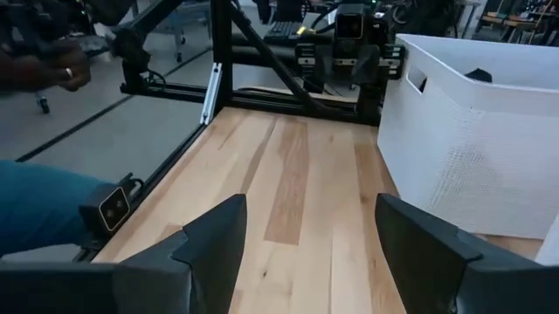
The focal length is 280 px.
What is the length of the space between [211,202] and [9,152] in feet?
7.826

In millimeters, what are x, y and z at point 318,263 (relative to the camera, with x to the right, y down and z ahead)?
(41, 129, 349)

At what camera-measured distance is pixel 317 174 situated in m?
0.508

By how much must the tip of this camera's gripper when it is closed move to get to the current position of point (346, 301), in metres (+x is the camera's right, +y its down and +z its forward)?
(0.057, 0.138, 0.201)

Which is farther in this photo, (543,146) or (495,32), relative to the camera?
(495,32)

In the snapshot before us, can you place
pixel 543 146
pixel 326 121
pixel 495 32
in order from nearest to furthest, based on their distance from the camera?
1. pixel 543 146
2. pixel 326 121
3. pixel 495 32

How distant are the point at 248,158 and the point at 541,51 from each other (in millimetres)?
577

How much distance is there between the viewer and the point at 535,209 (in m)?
0.368

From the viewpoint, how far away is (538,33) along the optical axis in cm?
384.5

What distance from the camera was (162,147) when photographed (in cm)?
215.0

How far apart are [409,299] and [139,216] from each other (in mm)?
388

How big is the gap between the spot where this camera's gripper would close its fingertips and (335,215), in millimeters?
328

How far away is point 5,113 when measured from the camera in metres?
2.411

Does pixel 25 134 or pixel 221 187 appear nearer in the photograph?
pixel 221 187

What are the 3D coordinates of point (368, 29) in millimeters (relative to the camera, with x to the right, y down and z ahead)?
(137, -214, 466)

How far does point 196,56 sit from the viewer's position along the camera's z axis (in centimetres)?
442.7

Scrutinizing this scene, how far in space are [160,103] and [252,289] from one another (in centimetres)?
288.6

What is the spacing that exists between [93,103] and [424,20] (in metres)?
3.006

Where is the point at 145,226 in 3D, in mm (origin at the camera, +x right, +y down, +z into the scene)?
(-185, 89, 374)

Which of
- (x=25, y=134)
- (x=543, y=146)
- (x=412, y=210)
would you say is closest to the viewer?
(x=412, y=210)

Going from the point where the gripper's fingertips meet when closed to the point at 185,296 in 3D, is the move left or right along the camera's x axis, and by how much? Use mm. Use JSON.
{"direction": "left", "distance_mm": 31}

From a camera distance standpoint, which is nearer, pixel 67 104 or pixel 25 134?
pixel 25 134

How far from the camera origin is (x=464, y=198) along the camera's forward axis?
362 millimetres

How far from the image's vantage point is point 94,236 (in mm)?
347

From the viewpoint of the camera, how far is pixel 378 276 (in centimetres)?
34.0

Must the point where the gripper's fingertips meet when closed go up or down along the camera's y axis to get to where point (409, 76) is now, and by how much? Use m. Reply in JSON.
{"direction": "up", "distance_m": 0.149}

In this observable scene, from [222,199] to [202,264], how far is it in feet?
1.242
